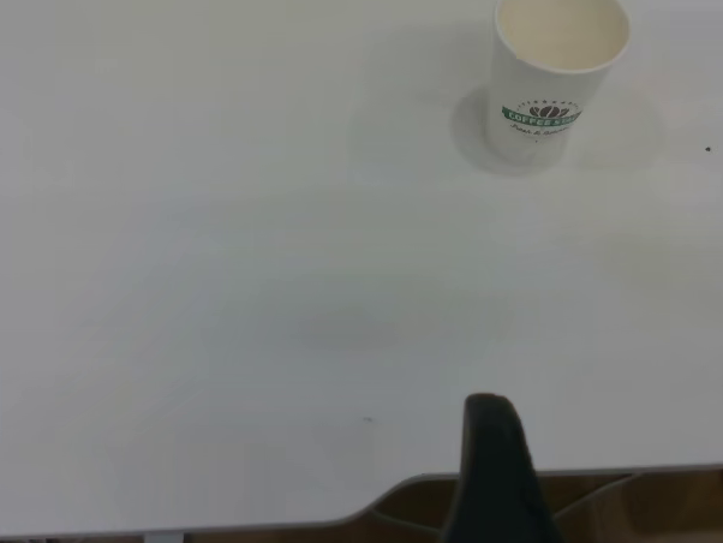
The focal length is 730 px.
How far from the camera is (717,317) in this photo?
1.643ft

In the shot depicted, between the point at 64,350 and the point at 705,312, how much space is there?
0.426 meters

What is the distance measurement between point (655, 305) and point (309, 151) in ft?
0.886

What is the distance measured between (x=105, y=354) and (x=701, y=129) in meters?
0.469

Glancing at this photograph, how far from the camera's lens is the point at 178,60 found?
0.590 meters

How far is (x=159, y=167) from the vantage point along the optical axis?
1.785 feet

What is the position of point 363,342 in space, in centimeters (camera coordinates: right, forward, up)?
(0.1, 48.5, -4.7)

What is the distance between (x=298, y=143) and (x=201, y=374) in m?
0.191

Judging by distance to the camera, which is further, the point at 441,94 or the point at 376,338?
the point at 441,94

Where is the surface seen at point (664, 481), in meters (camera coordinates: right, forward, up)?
(0.502, 1.220, -0.348)

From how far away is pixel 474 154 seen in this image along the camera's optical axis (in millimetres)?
558

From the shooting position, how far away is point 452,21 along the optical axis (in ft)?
2.028

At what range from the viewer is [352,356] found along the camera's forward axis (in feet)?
1.578

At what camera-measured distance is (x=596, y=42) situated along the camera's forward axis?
0.503 meters

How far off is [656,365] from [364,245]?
8.29 inches

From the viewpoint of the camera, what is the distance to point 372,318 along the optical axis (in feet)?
1.619

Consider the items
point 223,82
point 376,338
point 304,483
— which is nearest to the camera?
point 304,483

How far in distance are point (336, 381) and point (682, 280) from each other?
25.1 centimetres

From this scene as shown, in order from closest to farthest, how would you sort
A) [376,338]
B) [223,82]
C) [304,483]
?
[304,483], [376,338], [223,82]

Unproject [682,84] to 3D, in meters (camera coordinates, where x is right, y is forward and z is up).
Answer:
(0.257, 0.594, 0.150)

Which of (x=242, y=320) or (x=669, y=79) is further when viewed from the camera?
(x=669, y=79)

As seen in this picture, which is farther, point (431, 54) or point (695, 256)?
point (431, 54)

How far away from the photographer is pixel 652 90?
590mm
